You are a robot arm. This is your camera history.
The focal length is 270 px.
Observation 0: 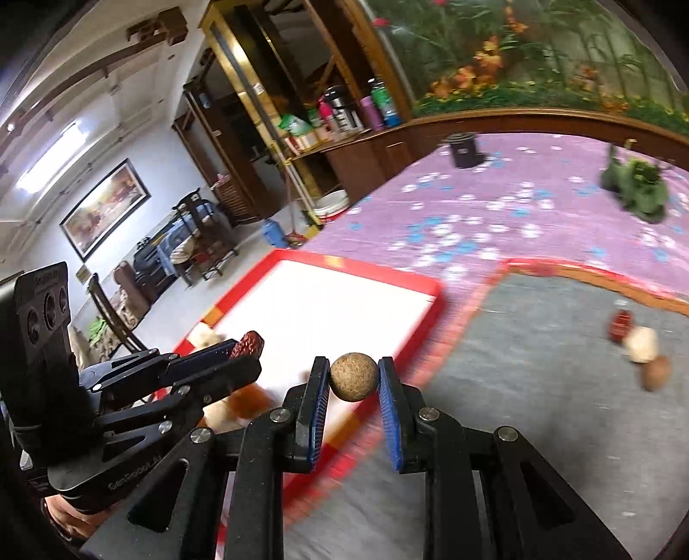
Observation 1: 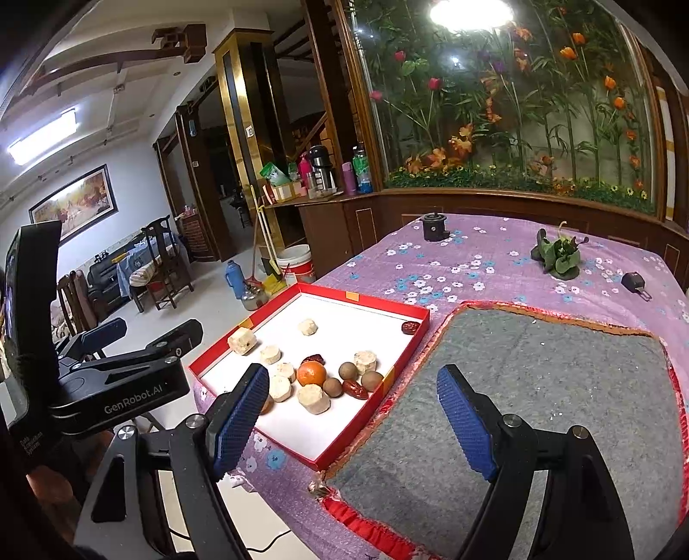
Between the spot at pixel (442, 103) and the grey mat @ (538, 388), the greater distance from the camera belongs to the spot at pixel (442, 103).
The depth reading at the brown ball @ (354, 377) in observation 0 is 11.0 cm.
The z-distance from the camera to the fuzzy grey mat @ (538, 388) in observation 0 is 13.2 cm.
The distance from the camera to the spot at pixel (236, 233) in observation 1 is 414.6 cm.
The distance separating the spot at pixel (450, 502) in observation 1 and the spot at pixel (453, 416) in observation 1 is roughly 14.4 cm.
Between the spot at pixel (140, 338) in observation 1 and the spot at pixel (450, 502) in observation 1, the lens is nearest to the spot at pixel (450, 502) in observation 1.
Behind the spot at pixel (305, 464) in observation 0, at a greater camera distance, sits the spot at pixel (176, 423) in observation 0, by 2.3 cm.
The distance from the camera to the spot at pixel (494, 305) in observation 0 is 19.1 cm.
